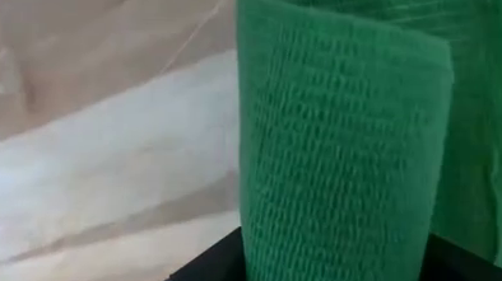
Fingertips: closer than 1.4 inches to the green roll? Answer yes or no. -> no
